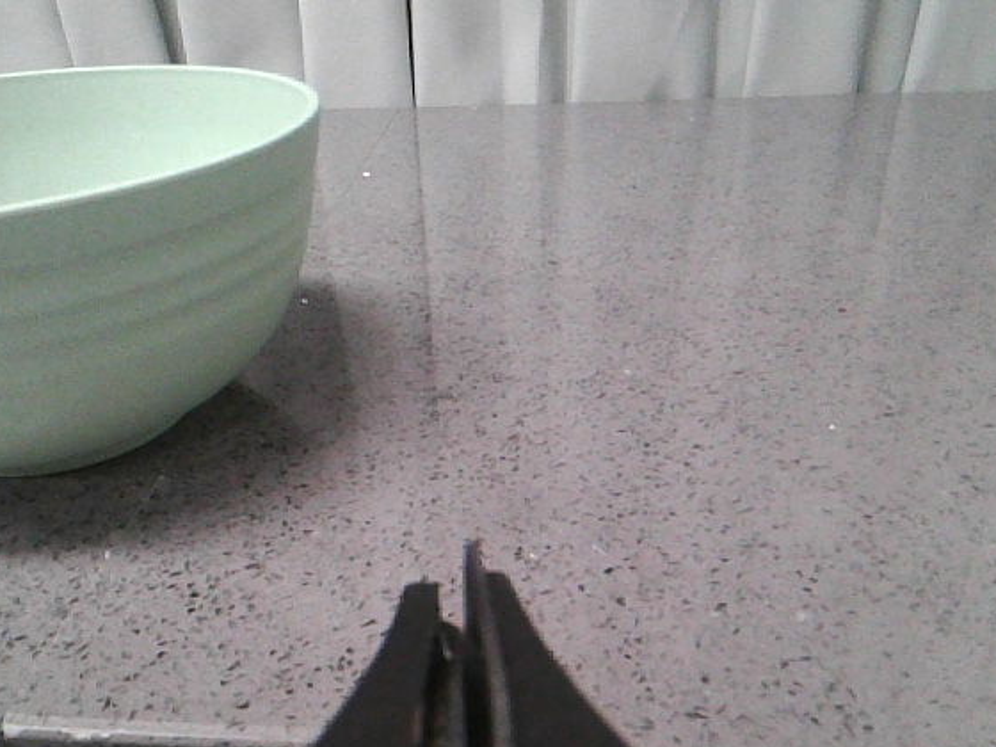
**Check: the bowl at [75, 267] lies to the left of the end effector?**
Yep.

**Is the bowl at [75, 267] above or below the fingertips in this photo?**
In the photo, the bowl at [75, 267] is above the fingertips.

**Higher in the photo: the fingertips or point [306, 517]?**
Point [306, 517] is higher in the photo.

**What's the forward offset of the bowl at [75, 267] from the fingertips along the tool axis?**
Something like 0.100 metres.

